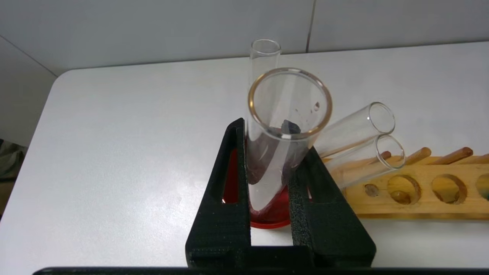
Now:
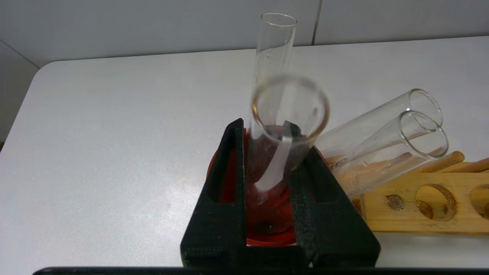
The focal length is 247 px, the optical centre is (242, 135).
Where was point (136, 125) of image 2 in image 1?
[148, 127]
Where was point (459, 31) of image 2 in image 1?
[437, 39]
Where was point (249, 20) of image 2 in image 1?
[249, 32]
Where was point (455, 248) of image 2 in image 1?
[430, 231]
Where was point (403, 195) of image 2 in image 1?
[378, 184]
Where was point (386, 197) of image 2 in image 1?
[364, 186]
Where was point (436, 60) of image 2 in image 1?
[417, 65]
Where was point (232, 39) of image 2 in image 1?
[234, 48]
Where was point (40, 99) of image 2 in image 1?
[59, 104]
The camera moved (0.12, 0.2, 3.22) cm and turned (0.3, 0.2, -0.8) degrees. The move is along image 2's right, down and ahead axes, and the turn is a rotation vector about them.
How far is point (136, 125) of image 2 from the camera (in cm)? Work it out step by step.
Same point in image 1: (148, 127)
Lens distortion: small
With the camera's turn undone = (148, 127) rotated by (-0.3, -0.2, 0.8) degrees = (147, 127)
Disparity in x = 147 - 136 = 11 px
Pixels from centre = 147 - 242 = -95 px
Depth = (focal length · move right - pixels from centre · move ahead) / disparity = (247 · 0.12 - (-95) · 3.22) / 11 = (29.64 - (-305.9)) / 11 = 335.54 / 11 = 30.5 cm
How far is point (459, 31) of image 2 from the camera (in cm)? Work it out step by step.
Same point in image 1: (437, 39)
Lens distortion: small
With the camera's turn undone = (437, 39) rotated by (-0.3, -0.2, 0.8) degrees = (437, 43)
Disparity in x = 437 - 459 = -22 px
Pixels from centre = 437 - 242 = 195 px
Depth = (focal length · move right - pixels from centre · move ahead) / disparity = (247 · 0.12 - 195 · 3.22) / (-22) = (29.64 - 627.9) / (-22) = -598.26 / (-22) = 27.2 cm
